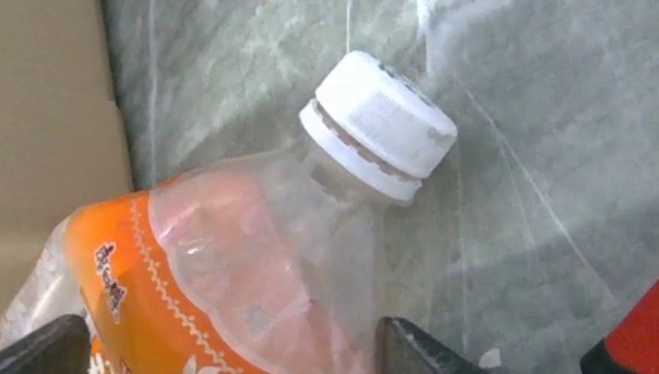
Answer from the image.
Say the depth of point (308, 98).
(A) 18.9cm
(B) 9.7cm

(A)

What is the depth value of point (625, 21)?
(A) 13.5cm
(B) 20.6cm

(A)

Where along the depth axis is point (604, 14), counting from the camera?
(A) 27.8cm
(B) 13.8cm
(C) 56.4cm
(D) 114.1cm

(B)

